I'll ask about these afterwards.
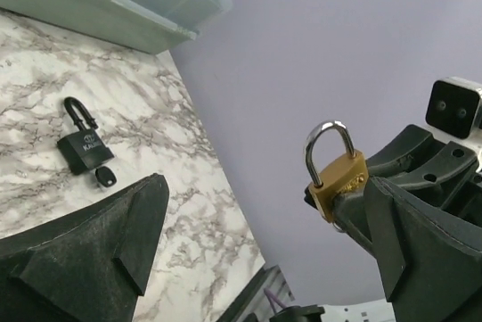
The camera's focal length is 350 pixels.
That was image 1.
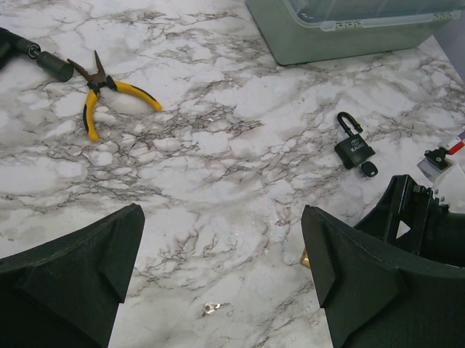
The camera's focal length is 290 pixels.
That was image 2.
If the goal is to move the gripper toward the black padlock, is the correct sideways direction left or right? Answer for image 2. Right.
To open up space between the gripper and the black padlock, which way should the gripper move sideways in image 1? Right.
